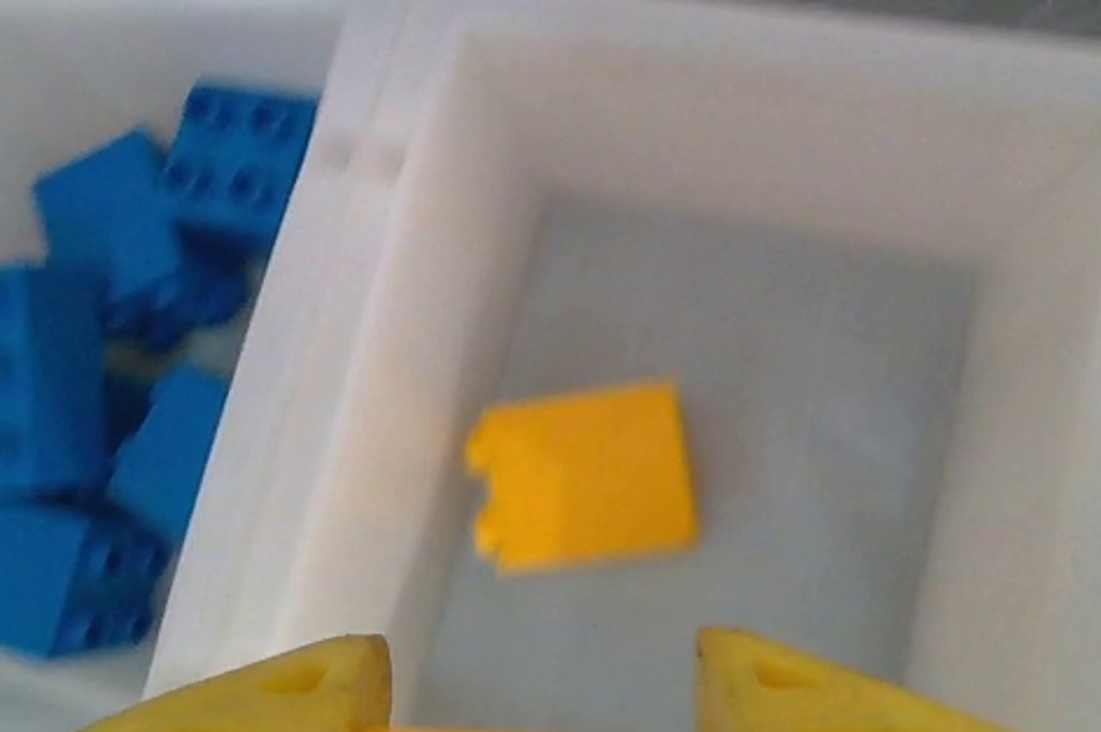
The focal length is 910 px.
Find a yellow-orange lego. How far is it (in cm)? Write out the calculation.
Position in the image: (586, 472)
Endpoints: (487, 492), (686, 462)
Apparent size = sqrt((686 - 487)^2 + (492 - 462)^2) = 201 px
Physical size ≈ 3.9 cm
Depth = focal length * physical size / apparent size = 910 * 3.9 / 201 = 17.7 cm
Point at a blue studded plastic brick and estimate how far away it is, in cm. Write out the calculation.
Position in the image: (47, 581)
Endpoints: (22, 650), (56, 510)
Apparent size = sqrt((56 - 22)^2 + (650 - 510)^2) = 144 px
Physical size ≈ 3.1 cm
Depth = focal length * physical size / apparent size = 910 * 3.1 / 144 = 19.6 cm
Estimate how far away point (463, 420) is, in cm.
19.6
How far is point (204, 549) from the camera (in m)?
0.141
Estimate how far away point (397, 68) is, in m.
0.150
